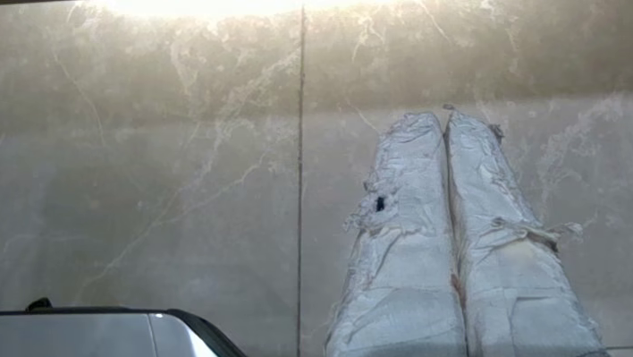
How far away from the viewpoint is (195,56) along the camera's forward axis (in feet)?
2.887

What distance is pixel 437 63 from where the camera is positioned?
802mm

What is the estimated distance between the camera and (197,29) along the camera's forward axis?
0.896 m

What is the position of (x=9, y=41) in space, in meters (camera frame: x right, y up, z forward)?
(-0.472, 0.214, 0.952)

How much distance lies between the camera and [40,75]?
920 mm

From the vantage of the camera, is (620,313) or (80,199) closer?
(620,313)

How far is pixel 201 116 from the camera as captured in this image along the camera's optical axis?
0.846 m

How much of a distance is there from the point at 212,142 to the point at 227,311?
236 mm

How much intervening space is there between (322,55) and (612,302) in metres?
0.515

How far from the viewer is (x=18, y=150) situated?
2.902ft

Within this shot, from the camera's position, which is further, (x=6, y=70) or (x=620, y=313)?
(x=6, y=70)

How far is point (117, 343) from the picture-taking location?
0.515 meters

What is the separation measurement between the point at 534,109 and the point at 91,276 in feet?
2.076

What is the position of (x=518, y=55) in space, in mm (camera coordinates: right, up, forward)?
(288, 176, 783)

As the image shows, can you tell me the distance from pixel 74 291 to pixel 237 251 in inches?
8.63

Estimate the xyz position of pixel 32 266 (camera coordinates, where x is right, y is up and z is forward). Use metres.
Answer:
(-0.374, -0.116, 0.820)

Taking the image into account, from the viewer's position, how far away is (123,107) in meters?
0.875

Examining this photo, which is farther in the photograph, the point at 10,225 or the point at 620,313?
the point at 10,225

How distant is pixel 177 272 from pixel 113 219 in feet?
0.402

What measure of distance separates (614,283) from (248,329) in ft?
1.504

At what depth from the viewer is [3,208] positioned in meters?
0.857
